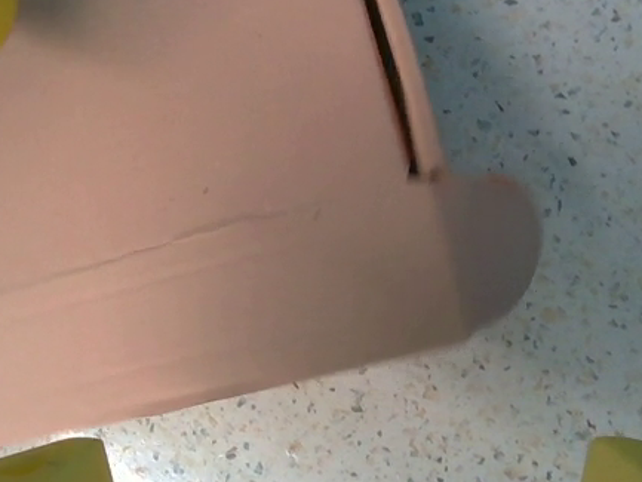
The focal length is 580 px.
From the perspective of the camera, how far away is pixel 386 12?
13.9 cm

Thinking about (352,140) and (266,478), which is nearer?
(352,140)

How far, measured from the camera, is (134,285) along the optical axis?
0.147 m

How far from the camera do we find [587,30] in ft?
0.559

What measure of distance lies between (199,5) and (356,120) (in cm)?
5.2

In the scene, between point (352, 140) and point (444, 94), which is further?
point (444, 94)

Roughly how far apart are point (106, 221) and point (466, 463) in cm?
12.0

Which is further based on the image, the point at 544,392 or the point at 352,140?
the point at 544,392

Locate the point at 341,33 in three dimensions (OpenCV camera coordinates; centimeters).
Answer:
(0.5, -5.0, 14.1)

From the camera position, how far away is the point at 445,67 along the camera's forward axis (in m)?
0.178

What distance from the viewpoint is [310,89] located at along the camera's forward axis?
0.463 ft

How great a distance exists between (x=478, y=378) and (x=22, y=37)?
0.160m

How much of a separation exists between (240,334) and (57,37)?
0.095 metres

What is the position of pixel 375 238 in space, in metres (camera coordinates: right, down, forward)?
(0.013, -0.001, 0.135)

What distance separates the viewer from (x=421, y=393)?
170 mm

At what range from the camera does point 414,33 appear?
18.2 cm

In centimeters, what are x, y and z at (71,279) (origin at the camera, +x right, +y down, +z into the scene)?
(-6.5, 1.0, 15.2)

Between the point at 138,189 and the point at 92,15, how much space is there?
5.0 centimetres

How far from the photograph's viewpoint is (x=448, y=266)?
13.1 centimetres

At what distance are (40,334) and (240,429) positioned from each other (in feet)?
0.214

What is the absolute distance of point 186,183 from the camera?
147 mm
